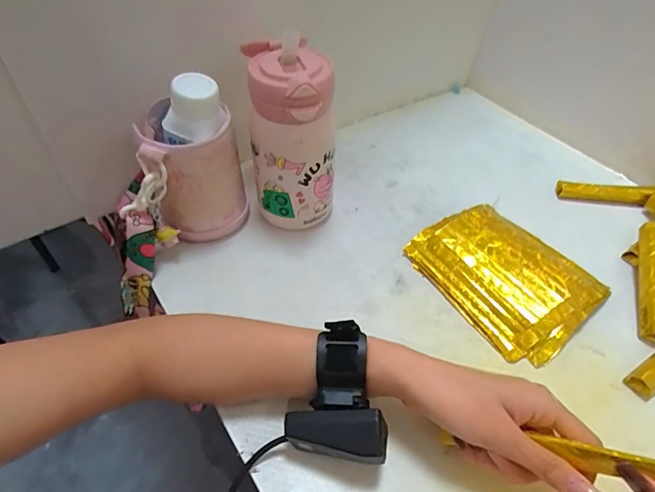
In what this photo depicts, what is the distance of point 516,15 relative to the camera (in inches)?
24.97

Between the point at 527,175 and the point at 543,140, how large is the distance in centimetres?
8.8

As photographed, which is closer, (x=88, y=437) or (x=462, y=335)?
(x=462, y=335)

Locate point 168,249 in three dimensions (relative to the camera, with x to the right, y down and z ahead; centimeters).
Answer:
(-16.5, 0.3, 44.7)

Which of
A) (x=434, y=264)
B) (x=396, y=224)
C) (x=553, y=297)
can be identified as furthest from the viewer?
(x=396, y=224)

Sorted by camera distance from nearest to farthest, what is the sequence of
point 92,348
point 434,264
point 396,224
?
point 92,348 < point 434,264 < point 396,224

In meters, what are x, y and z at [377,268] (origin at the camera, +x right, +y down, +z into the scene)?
(0.051, 0.024, 0.447)

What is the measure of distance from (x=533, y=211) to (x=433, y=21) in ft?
0.934

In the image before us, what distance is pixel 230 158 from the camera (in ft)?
1.345

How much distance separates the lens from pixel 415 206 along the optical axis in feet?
1.690

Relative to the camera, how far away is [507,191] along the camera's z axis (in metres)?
0.534

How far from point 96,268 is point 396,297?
51.47 inches

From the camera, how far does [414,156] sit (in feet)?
1.859

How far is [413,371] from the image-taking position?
0.967 feet

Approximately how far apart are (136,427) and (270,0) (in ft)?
3.267

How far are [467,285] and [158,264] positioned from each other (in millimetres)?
309

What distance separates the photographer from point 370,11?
0.488 metres

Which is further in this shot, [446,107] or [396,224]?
[446,107]

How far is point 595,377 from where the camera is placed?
375 millimetres

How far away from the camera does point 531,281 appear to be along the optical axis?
0.408 m

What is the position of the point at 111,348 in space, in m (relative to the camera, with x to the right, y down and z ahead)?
(-0.154, 0.073, 0.308)

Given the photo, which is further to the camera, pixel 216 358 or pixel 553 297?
pixel 553 297

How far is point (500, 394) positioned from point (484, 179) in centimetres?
32.8
